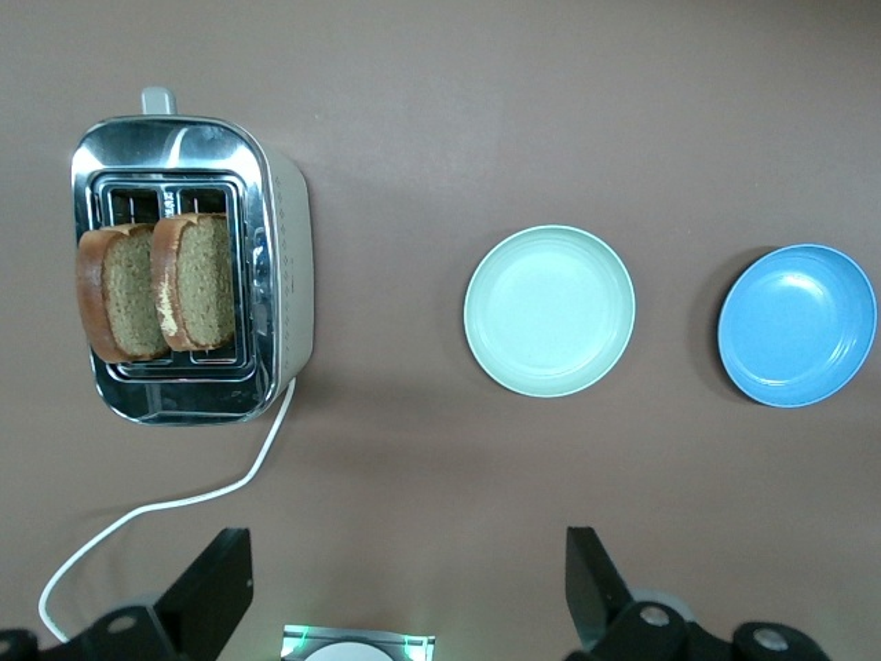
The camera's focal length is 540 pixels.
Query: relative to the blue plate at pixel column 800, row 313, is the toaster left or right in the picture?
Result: left
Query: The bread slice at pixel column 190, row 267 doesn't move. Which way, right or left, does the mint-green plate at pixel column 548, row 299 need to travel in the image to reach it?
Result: left
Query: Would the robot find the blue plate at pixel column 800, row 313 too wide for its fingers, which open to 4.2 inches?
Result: yes
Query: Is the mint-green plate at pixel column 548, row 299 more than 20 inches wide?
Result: no
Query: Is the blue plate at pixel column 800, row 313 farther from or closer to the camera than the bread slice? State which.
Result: farther
